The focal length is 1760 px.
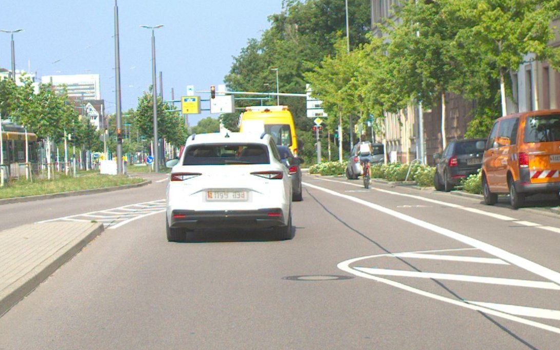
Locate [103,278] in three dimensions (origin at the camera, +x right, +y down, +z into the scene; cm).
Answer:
(-201, 117, 2005)

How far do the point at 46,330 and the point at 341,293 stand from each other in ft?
13.3

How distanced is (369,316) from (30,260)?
23.3 ft

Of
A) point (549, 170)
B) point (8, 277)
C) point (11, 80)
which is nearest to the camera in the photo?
point (8, 277)

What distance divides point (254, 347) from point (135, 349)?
92 centimetres

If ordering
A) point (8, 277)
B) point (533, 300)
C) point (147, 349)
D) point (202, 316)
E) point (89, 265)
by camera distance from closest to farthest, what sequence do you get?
point (147, 349)
point (202, 316)
point (533, 300)
point (8, 277)
point (89, 265)

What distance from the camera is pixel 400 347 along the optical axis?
13316 millimetres

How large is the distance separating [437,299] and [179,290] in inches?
113

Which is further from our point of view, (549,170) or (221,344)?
(549,170)

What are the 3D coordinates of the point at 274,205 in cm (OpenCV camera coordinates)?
(-7, 42, 2464)

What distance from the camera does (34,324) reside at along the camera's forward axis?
48.7 ft

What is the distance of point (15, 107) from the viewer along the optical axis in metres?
76.1

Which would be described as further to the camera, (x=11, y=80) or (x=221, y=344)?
(x=11, y=80)

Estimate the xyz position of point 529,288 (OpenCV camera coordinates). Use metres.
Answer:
(2.54, 1.14, 18.03)

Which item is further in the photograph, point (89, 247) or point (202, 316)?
point (89, 247)

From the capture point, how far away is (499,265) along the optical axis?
21089 mm

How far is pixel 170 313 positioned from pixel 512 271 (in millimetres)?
5802

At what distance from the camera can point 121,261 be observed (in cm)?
2268

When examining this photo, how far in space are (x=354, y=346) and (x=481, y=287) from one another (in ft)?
16.3

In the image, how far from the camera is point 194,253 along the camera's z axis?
2395 cm

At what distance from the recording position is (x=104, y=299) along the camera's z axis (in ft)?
56.6

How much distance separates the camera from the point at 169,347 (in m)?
13.4

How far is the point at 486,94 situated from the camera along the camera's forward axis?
6917 centimetres
